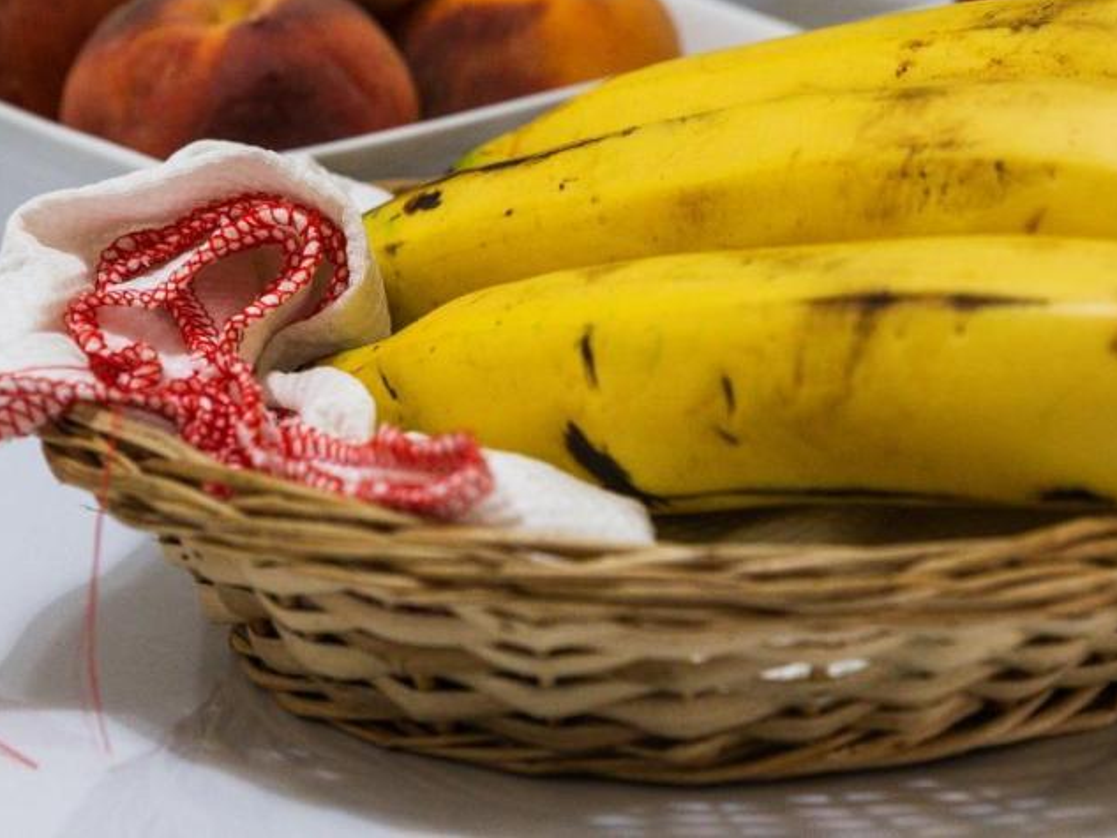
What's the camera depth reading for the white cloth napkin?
71.4cm
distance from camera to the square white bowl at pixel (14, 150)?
81.5cm
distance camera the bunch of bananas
64.6cm
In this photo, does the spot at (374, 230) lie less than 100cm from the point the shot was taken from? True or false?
true
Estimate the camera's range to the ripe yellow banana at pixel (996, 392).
64.4cm
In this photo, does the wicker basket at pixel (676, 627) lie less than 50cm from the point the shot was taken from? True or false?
false
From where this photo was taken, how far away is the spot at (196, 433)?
67.4cm
